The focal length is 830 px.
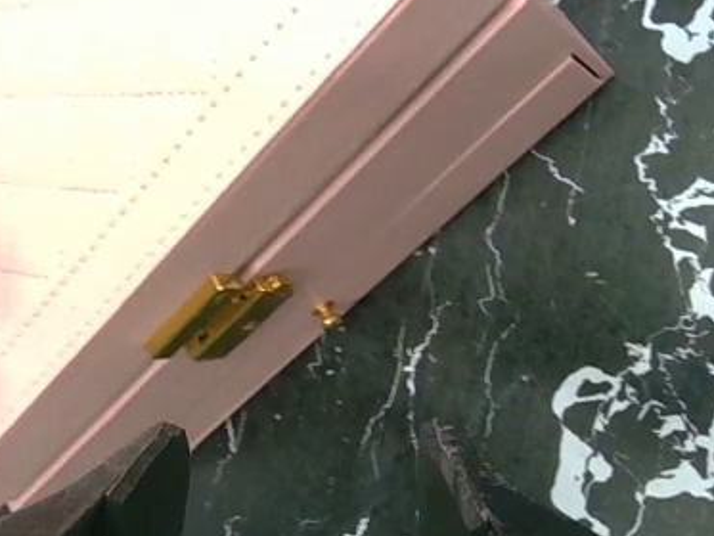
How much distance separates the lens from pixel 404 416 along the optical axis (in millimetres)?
287

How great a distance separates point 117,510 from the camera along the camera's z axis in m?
0.098

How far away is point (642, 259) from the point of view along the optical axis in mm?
248

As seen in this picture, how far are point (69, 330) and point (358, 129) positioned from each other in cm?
9.1

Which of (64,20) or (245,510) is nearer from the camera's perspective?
(64,20)

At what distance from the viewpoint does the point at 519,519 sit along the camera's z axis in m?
0.094

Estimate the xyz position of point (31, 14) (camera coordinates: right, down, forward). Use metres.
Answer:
(-0.088, -0.068, 0.227)

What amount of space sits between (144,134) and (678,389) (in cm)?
16.5

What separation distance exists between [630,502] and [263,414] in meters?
0.139

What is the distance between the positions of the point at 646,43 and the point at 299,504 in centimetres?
19.6

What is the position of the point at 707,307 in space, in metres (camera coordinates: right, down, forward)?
(0.100, 0.012, 0.239)

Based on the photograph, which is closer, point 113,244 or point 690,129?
point 113,244

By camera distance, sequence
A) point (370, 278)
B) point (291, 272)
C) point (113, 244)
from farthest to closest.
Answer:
point (370, 278)
point (291, 272)
point (113, 244)

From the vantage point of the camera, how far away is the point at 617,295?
0.252 metres

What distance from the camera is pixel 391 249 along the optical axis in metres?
0.269

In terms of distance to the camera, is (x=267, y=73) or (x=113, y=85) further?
(x=113, y=85)

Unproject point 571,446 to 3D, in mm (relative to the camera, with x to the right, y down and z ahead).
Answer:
(67, 56, 257)

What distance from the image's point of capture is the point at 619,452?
249 mm

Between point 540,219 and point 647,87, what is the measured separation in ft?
0.160

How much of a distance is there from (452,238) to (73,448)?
0.461ft

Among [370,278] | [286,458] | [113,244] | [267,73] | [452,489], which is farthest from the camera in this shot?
[286,458]

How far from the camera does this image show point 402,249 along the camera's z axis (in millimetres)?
276

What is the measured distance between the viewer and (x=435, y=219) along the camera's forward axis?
267 millimetres
